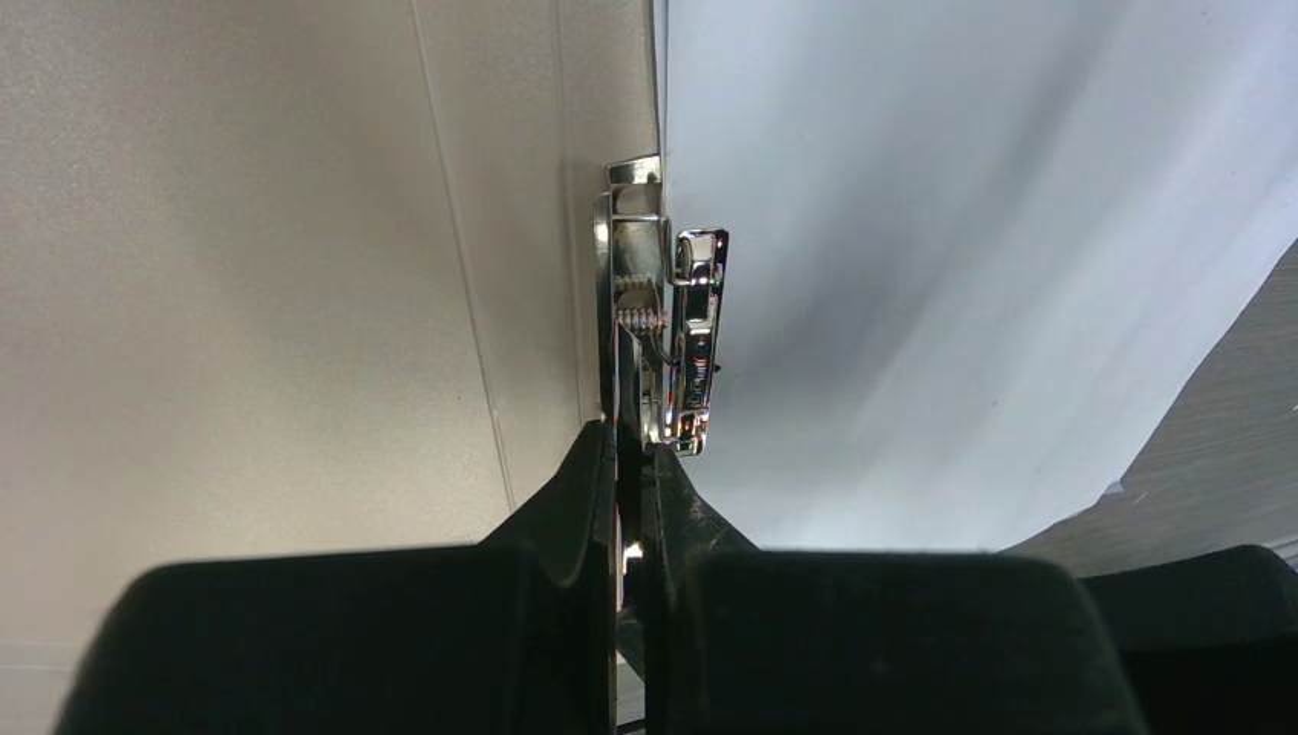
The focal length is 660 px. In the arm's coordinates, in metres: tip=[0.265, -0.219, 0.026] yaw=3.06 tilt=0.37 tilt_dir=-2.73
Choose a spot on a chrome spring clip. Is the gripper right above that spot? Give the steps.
Chrome spring clip: pixel (681, 339)
Spot straight below the gripper: (622, 423)
Error right in the picture ~ 0.015 m
Error up in the picture ~ 0.019 m
Picture right, in the arm's axes = (cos(yaw), sin(yaw)) = (cos(3.06), sin(3.06)) = (-0.997, 0.082)
Picture up, in the arm's axes = (-sin(yaw), cos(yaw)) = (-0.082, -0.997)
Move = error right * picture right + error up * picture up = 0.015 * (-0.997, 0.082) + 0.019 * (-0.082, -0.997) = (-0.017, -0.018) m
Goal = tip + move = (0.265, -0.219) + (-0.017, -0.018) = (0.248, -0.237) m
Distance to move = sqrt((-0.017)**2 + (-0.018)**2) = 0.025 m
Lined up (within 0.02 m)? 0.025 >= 0.02, so no
